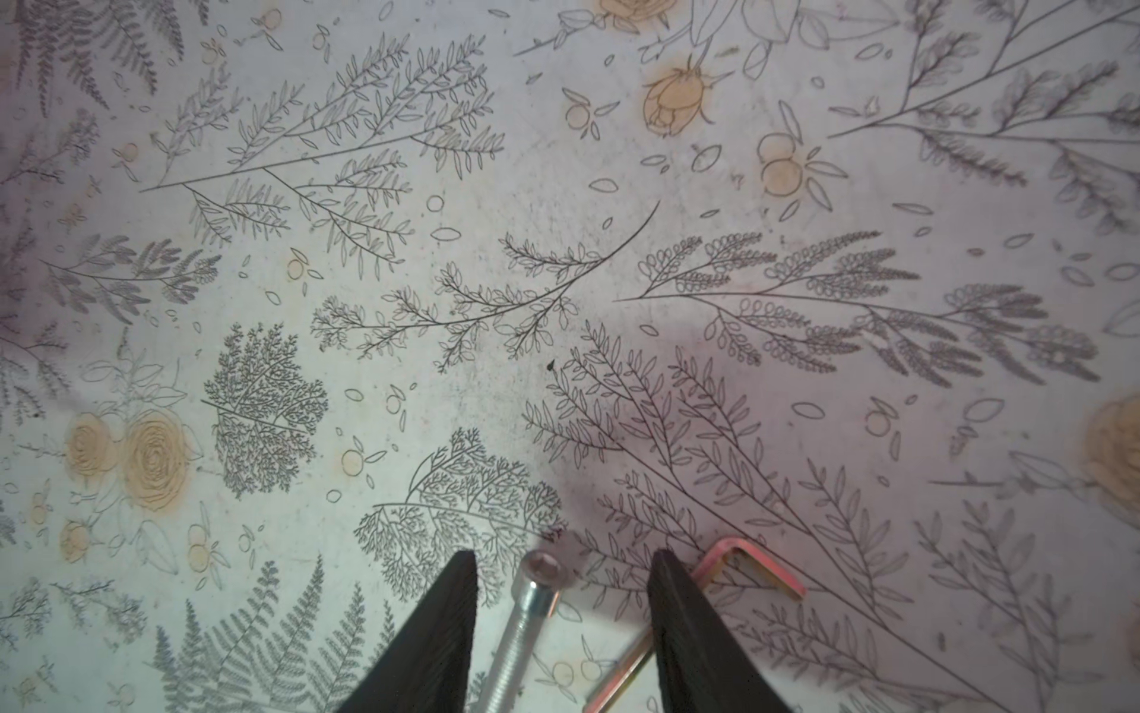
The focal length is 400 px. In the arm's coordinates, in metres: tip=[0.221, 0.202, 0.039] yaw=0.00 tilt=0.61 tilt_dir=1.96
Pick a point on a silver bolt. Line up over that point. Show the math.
Silver bolt: at (526, 610)
Spot straight below the gripper: (584, 531)
Error right in the picture ≈ -0.014 m
Error up in the picture ≈ -0.018 m
Picture right, in the arm's axes = (cos(yaw), sin(yaw)) = (cos(0.00), sin(0.00)) = (1.000, 0.000)
Picture up, in the arm's axes = (-sin(yaw), cos(yaw)) = (0.000, 1.000)
Move = error right × picture right + error up × picture up = -0.014 × (1.000, 0.000) + (-0.018) × (0.000, 1.000) = (-0.014, -0.018) m
New position = tip + move = (0.221, 0.202) + (-0.014, -0.018) = (0.207, 0.184) m
Length of the move = √((-0.014)² + (-0.018)²) = 0.023 m
Already lined up (within 0.02 m)? 0.023 ≥ 0.02, so no
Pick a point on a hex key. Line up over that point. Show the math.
Hex key: at (770, 571)
Spot straight below the gripper: (584, 531)
Error right in the picture ≈ 0.052 m
Error up in the picture ≈ -0.004 m
Picture right, in the arm's axes = (cos(yaw), sin(yaw)) = (cos(0.00), sin(0.00)) = (1.000, 0.000)
Picture up, in the arm's axes = (-sin(yaw), cos(yaw)) = (0.000, 1.000)
Move = error right × picture right + error up × picture up = 0.052 × (1.000, 0.000) + (-0.004) × (0.000, 1.000) = (0.052, -0.004) m
New position = tip + move = (0.221, 0.202) + (0.052, -0.004) = (0.273, 0.198) m
Length of the move = √(0.052² + (-0.004)²) = 0.052 m
Already lined up (within 0.02 m)? 0.052 ≥ 0.02, so no
